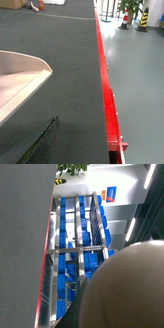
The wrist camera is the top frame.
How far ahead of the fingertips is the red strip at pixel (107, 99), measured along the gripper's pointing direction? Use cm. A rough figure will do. 32 cm in the pointing direction.
